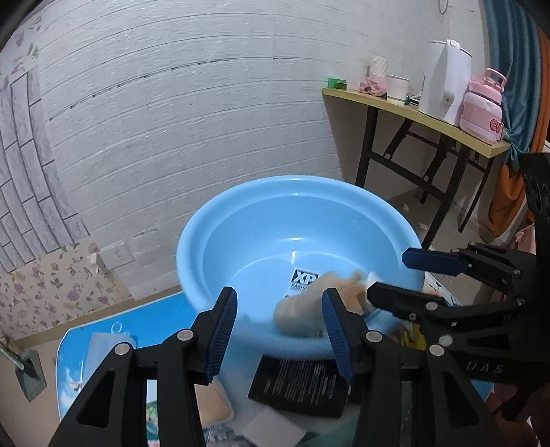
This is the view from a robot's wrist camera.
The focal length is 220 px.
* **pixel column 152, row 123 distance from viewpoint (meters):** 0.49
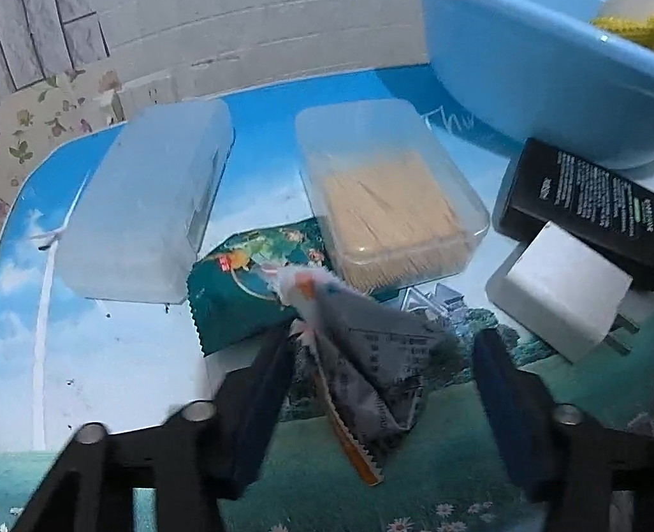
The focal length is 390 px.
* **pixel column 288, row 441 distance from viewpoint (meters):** 0.13
